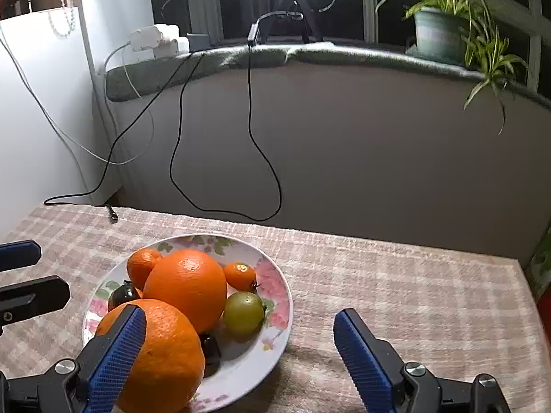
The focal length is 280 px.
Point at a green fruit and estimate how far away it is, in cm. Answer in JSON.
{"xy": [244, 313], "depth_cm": 20.8}
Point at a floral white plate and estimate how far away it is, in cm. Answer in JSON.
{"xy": [247, 362], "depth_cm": 19.1}
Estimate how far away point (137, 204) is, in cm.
75.9
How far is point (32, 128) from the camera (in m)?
0.43
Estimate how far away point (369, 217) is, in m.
0.57
